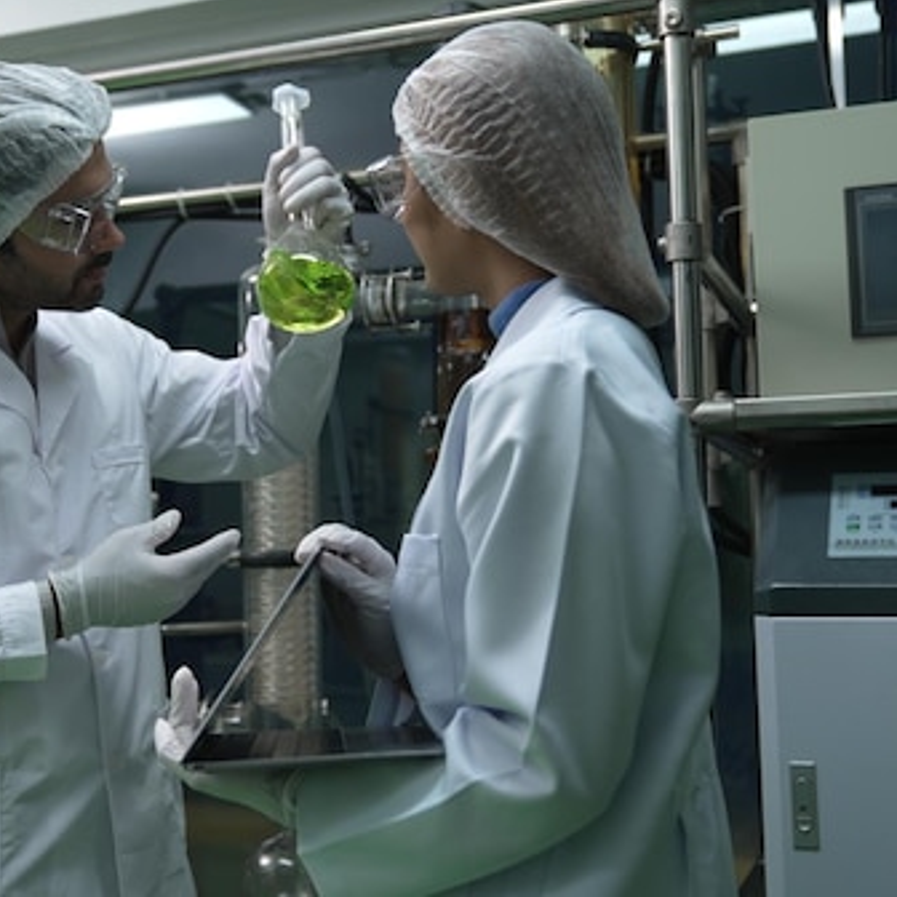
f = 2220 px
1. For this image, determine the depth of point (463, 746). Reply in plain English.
Point (463, 746) appears at a camera distance of 1.88m.
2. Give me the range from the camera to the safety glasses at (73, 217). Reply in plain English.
The distance between the lens and the safety glasses at (73, 217) is 2.44m.
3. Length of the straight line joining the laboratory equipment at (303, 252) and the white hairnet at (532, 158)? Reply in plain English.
The segment joining the laboratory equipment at (303, 252) and the white hairnet at (532, 158) has a length of 0.48m.
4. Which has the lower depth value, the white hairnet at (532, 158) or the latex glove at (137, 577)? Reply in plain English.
Between the latex glove at (137, 577) and the white hairnet at (532, 158), the nearer to the camera turns out to be the white hairnet.
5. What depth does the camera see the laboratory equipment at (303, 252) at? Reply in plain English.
The distance from the camera to the laboratory equipment at (303, 252) is 2.42m.
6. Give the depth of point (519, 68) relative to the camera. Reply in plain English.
The depth of point (519, 68) is 2.00m.
